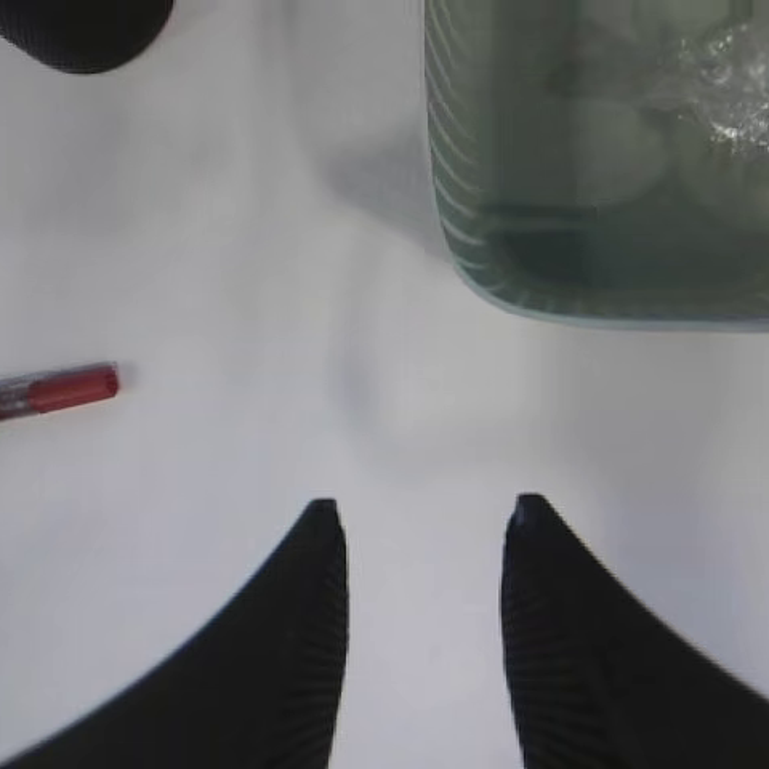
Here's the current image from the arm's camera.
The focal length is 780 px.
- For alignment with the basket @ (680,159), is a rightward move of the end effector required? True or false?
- True
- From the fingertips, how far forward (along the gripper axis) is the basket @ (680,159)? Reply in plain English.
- In the pointing direction, the distance still to close between the jaws and the basket @ (680,159) is 21.1 cm.
